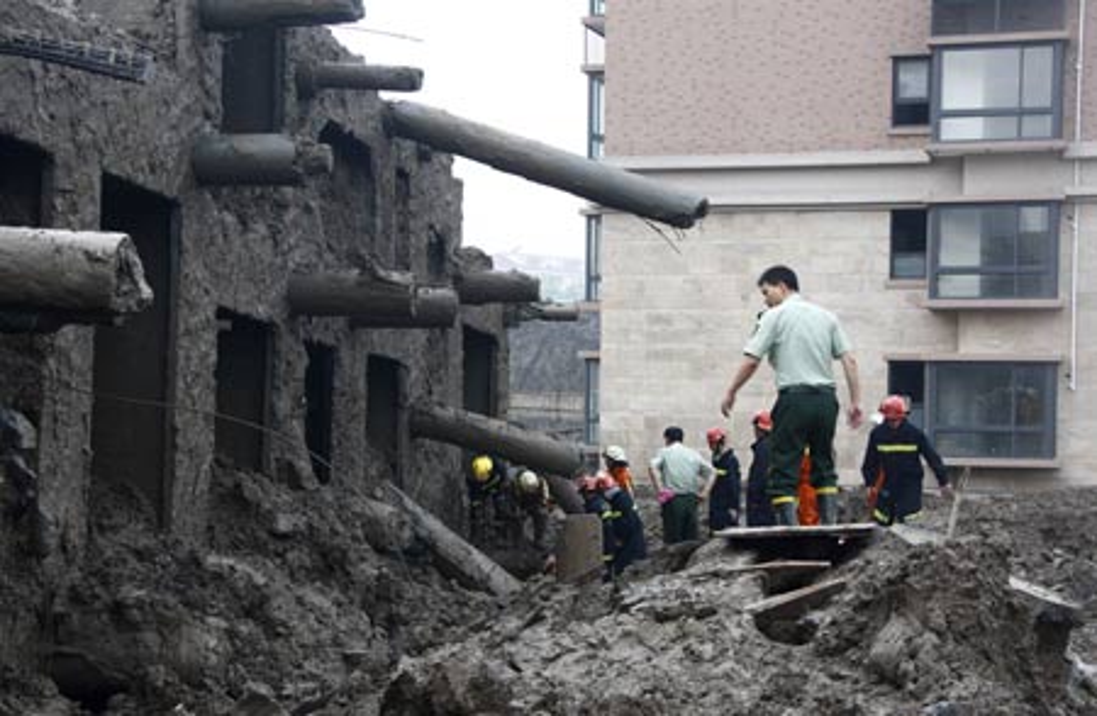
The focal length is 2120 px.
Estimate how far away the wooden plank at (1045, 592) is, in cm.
1086.7
